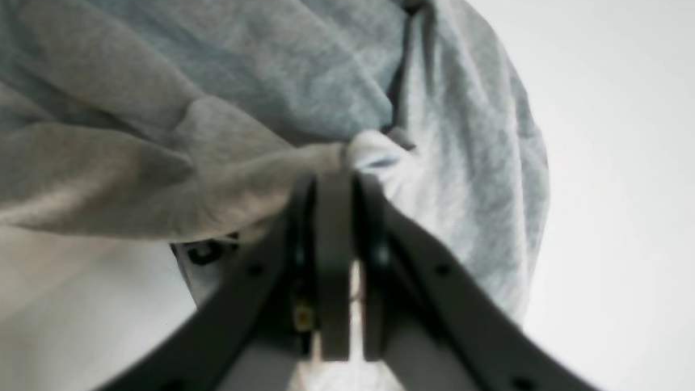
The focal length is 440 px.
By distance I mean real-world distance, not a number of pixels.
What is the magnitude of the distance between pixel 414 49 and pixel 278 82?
0.11 m

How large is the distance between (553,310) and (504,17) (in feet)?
0.84

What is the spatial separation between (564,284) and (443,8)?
0.749 ft

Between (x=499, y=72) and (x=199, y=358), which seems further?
(x=499, y=72)

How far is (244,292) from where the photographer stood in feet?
0.26

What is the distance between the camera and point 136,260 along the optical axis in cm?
29.3

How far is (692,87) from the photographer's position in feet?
1.29

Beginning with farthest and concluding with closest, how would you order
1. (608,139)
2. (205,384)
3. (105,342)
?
(608,139)
(105,342)
(205,384)

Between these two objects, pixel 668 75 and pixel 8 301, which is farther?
pixel 668 75

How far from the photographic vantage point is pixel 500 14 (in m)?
0.40

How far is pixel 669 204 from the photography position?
36.6 cm

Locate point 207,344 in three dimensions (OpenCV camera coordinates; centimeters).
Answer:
(-2.1, 2.2, 6.5)

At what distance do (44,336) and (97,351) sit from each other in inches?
1.41

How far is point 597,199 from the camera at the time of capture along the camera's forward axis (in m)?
0.36

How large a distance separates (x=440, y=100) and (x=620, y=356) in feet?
0.79

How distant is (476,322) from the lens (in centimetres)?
7.0

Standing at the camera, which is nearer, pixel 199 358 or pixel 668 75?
pixel 199 358

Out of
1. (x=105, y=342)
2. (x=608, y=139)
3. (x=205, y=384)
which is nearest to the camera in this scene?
(x=205, y=384)

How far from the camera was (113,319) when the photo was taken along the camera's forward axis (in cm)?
28.1

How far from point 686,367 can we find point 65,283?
1.502 ft

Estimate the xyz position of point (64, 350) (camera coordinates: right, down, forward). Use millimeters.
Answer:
(-180, 98, 274)

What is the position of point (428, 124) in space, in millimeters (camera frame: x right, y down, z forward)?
(59, -51, 325)

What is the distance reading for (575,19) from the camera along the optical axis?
0.41m
